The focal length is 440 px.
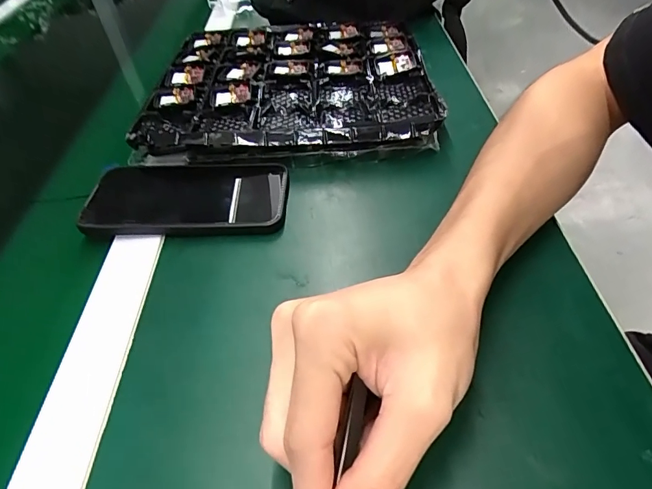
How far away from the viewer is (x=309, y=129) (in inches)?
15.07

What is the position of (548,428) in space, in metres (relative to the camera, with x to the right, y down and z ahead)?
(0.115, 0.095, 0.226)

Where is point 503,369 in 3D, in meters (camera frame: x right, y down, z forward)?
(0.101, 0.071, 0.248)

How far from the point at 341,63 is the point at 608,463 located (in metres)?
0.412

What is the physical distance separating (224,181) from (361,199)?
11.7 centimetres

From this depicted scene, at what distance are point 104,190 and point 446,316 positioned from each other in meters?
0.305

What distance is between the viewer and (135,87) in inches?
58.01

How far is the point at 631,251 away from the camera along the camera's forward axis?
1.210 meters

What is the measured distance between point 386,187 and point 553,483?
244 mm

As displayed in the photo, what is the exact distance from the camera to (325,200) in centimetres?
36.1

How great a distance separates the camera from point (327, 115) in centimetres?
40.5

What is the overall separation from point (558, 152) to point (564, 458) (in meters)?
0.194

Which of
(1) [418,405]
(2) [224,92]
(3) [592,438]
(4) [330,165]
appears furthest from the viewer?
(2) [224,92]

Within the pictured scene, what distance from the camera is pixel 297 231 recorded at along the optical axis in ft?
1.102

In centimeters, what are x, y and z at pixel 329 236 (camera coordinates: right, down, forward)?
(0.2, -0.6, 33.4)

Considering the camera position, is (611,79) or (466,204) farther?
(611,79)

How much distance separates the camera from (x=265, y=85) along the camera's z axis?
45.5 cm

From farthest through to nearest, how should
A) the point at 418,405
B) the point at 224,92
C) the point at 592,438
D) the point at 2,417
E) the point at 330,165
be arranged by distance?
the point at 2,417, the point at 224,92, the point at 330,165, the point at 592,438, the point at 418,405

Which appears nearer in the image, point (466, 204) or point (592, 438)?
point (592, 438)

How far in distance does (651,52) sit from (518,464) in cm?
29.4

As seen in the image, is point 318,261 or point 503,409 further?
point 318,261

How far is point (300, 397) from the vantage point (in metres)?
0.173

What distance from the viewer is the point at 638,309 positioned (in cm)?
112.6
